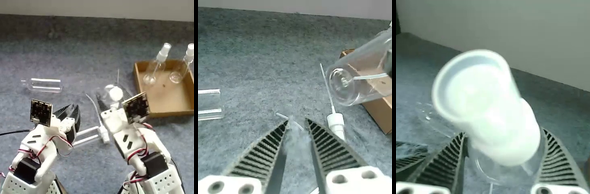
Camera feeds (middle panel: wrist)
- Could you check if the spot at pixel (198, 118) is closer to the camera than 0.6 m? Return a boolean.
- true
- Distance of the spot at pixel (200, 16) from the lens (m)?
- It's about 0.373 m away.
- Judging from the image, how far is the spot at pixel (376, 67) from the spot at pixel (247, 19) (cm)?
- approx 36.3 cm
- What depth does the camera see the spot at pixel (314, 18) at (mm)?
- It's roughly 469 mm from the lens.
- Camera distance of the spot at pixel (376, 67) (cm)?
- It's roughly 10.2 cm from the lens.
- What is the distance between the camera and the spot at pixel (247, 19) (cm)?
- I'd estimate 39.9 cm.
